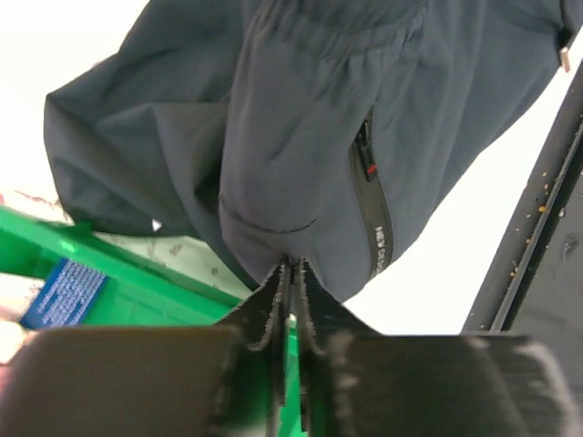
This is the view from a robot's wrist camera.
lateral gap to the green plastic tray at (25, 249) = Left: 19.5 centimeters
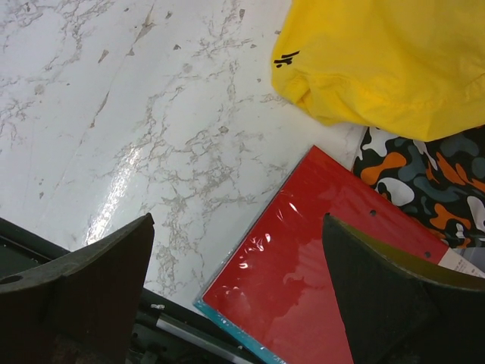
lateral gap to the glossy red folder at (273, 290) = Right: 4.2 centimeters
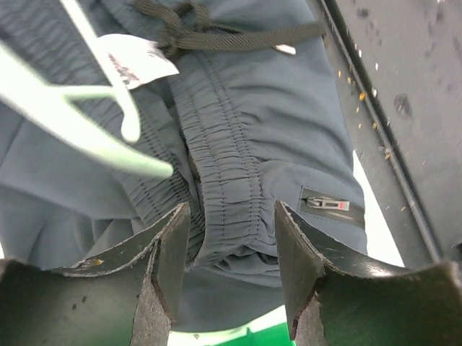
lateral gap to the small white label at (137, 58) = Left: 6.0 centimeters
